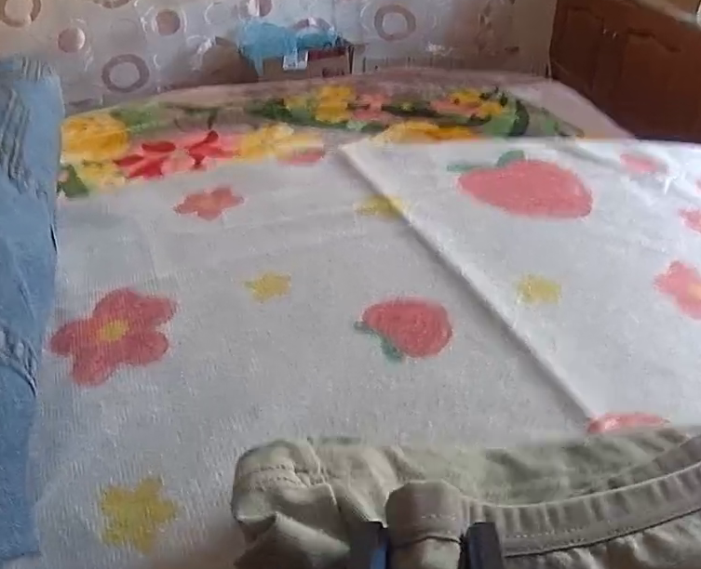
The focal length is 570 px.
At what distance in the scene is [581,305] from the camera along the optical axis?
221 millimetres

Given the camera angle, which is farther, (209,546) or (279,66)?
(279,66)

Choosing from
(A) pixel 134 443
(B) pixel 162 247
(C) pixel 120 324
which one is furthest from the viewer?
(B) pixel 162 247

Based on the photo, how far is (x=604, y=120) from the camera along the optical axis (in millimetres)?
1247

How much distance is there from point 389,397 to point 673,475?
0.299 feet

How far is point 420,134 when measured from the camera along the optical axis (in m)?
1.058

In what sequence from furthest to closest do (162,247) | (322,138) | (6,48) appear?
1. (6,48)
2. (322,138)
3. (162,247)

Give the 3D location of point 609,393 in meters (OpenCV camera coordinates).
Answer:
(0.089, 0.036, 0.182)

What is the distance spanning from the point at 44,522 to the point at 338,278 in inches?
5.71

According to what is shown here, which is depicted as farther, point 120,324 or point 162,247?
point 162,247

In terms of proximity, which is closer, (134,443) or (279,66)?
(134,443)

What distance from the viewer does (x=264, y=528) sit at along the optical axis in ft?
0.420

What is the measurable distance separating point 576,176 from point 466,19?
6.242ft

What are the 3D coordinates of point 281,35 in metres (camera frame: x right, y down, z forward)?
(-0.244, -0.832, 1.777)

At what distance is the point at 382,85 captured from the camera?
4.223ft

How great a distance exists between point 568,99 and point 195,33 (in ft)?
3.956

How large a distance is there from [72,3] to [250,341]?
1.906 meters

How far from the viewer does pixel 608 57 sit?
5.858ft

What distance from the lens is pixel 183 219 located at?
0.283m

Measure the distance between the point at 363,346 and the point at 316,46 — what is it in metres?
1.774

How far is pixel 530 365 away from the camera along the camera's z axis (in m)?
0.193

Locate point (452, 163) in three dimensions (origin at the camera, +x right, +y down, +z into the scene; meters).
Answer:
(0.058, -0.072, 0.328)

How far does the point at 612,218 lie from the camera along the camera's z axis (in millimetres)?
281
